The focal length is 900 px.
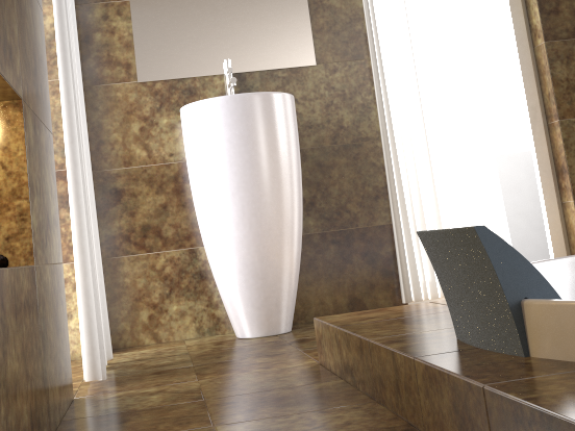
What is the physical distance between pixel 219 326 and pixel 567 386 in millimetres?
2645

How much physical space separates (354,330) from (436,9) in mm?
2177

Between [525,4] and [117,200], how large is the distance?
6.80ft

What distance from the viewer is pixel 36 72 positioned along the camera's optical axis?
7.35 feet

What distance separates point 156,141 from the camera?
12.3 feet

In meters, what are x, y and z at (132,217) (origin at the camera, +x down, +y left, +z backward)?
(0.00, 0.63, -3.71)

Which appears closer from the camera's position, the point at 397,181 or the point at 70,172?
the point at 70,172

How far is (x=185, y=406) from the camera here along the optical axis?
7.04ft

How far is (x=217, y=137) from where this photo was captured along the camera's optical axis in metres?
3.36

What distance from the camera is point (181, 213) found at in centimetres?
374

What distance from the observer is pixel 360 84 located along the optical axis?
3876 millimetres

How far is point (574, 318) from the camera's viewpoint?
1350 mm

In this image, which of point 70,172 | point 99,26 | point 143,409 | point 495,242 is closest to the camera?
point 495,242

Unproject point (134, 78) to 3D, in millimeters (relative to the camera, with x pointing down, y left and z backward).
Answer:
(-574, 643, -3736)

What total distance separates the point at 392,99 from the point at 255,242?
0.96m

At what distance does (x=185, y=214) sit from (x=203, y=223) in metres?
0.31

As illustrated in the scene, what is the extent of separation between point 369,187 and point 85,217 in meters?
1.54

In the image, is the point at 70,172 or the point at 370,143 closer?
the point at 70,172

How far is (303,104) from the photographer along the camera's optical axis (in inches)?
151

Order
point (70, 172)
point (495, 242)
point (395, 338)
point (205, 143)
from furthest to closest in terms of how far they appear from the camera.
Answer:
point (205, 143) > point (70, 172) > point (395, 338) > point (495, 242)

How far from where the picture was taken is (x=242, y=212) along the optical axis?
3.36 metres

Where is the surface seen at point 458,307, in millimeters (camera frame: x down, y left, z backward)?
(161, -307, -1669)

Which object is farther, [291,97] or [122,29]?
[122,29]
